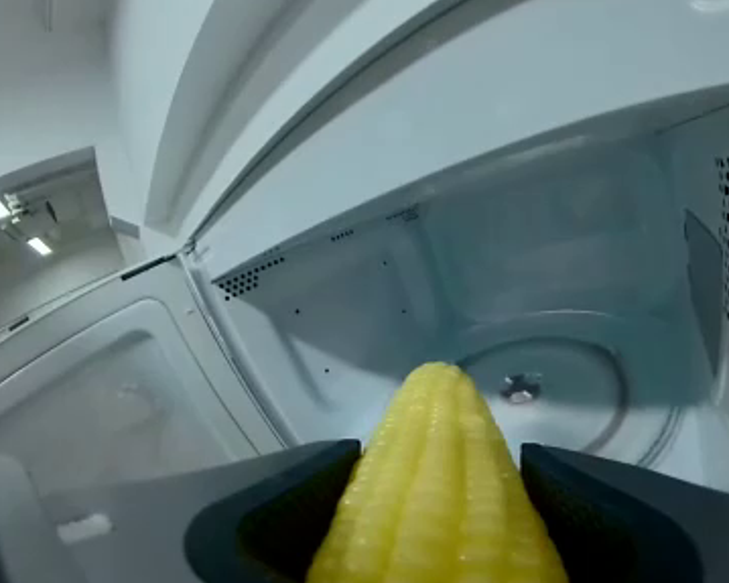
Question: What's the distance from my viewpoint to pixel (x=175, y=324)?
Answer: Looking through the camera, pixel (x=175, y=324) is about 0.215 m away.

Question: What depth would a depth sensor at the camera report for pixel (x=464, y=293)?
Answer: From where the picture was taken, pixel (x=464, y=293) is about 0.385 m away.

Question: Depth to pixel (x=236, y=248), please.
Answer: Along the camera's viewing axis, pixel (x=236, y=248) is 0.166 m out.

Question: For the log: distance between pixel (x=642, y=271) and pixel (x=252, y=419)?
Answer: Measured point to point, pixel (x=642, y=271) and pixel (x=252, y=419) are 0.379 m apart.

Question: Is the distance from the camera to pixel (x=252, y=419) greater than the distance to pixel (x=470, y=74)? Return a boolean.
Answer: true

